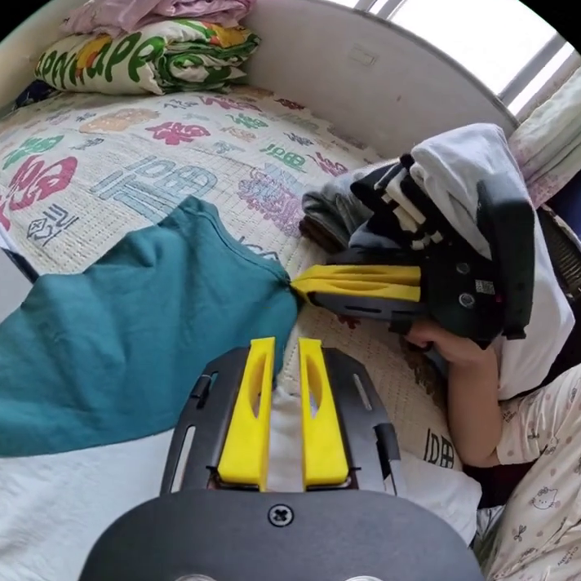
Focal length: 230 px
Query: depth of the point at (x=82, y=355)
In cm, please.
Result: 16.3 cm
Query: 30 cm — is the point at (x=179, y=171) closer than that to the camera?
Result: no
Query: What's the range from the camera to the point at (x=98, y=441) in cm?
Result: 12.8 cm
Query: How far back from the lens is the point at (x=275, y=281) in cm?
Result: 32.2 cm
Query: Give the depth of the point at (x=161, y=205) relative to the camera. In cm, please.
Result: 34.1 cm
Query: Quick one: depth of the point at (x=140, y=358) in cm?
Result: 19.3 cm
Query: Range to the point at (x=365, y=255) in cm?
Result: 30.6 cm
